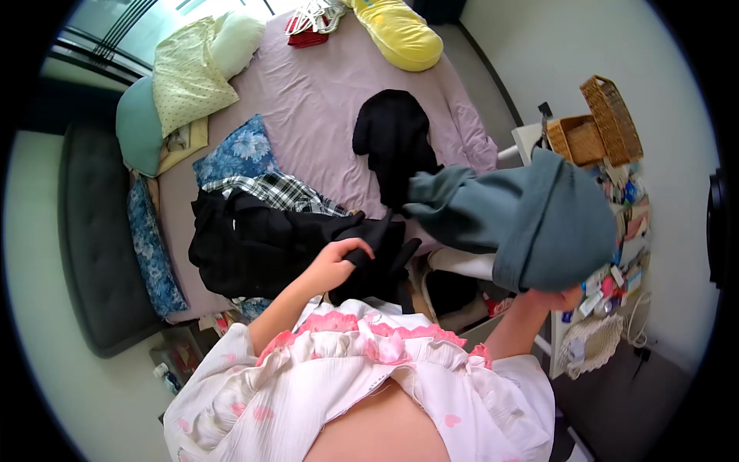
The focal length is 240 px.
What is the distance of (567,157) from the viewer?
0.490 metres

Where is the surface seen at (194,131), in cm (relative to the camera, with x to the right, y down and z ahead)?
(-80.5, -46.1, 83.5)

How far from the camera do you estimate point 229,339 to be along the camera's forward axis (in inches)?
10.35

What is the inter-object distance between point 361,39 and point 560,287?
1134mm

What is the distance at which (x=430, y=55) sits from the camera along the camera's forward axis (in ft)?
2.398

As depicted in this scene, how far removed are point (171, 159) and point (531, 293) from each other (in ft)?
4.605

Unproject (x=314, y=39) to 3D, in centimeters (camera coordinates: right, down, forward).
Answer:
(-23.0, -85.0, 79.5)

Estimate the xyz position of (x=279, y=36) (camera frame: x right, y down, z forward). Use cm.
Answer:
(-42.7, -95.7, 82.6)

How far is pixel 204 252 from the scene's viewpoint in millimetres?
675

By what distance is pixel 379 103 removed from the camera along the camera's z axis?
81.3cm

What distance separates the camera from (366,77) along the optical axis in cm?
84.9

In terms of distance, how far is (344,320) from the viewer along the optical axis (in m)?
0.260

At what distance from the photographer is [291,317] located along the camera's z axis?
33.8 centimetres

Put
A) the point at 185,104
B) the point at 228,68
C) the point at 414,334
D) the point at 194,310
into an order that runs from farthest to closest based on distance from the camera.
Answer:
the point at 194,310, the point at 228,68, the point at 185,104, the point at 414,334

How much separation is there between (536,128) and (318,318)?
30.42 inches

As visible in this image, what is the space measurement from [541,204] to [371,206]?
71.1cm

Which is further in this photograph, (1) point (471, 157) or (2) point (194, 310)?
(2) point (194, 310)

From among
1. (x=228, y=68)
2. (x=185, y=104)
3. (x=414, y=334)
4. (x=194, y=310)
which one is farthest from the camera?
(x=194, y=310)

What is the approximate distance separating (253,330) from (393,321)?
22.3cm

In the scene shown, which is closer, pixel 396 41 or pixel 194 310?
pixel 396 41

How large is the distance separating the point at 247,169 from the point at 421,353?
0.838 m

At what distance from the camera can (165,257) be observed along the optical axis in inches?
35.79
